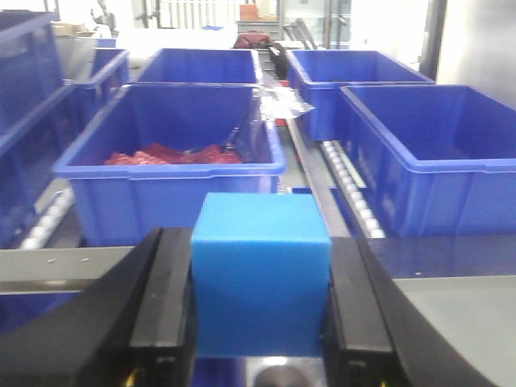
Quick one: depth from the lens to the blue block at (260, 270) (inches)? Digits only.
3.8

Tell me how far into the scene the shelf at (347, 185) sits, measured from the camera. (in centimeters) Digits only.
90.6

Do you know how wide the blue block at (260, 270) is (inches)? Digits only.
1.3

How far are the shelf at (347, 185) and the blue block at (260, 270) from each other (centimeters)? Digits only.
83.9

